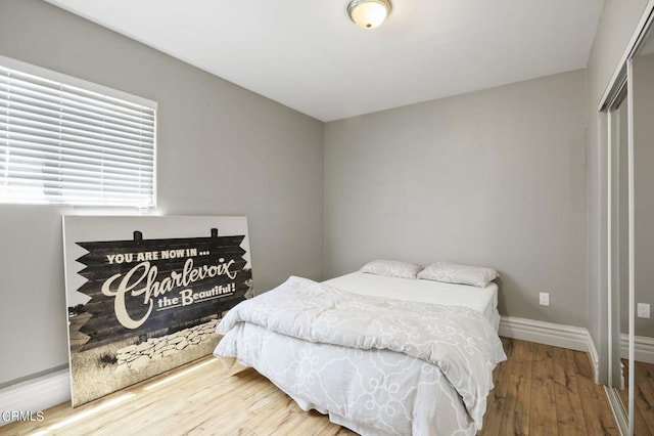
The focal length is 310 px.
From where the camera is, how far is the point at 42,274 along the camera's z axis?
1.95m

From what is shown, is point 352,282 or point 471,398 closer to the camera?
point 471,398

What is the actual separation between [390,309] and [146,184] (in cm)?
209

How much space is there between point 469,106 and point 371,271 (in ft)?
6.70

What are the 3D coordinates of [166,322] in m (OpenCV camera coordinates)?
(-1.24, 0.81, 2.42)

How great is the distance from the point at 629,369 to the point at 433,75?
8.39 feet

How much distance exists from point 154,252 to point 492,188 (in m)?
3.15

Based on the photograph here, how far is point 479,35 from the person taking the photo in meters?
2.31

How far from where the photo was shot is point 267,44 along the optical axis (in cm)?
245

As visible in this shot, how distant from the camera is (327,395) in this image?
1.71 m

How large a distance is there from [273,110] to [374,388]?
301 centimetres

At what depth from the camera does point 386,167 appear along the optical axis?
386cm

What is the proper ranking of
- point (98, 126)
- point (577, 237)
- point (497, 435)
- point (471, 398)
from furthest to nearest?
point (577, 237) > point (98, 126) > point (497, 435) > point (471, 398)

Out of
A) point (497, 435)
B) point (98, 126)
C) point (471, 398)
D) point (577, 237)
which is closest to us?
point (471, 398)

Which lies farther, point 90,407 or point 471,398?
point 90,407

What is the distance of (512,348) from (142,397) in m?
2.98

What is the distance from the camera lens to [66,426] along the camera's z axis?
176 centimetres

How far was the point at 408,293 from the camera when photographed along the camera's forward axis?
2635 mm

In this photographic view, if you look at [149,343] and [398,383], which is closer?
[398,383]

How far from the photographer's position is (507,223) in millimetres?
3129

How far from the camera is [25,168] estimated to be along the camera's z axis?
74.6 inches

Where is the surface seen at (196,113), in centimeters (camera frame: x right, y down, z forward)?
(-116, -93, 280)

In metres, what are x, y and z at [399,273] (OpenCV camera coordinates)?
(0.76, 0.59, 3.34)
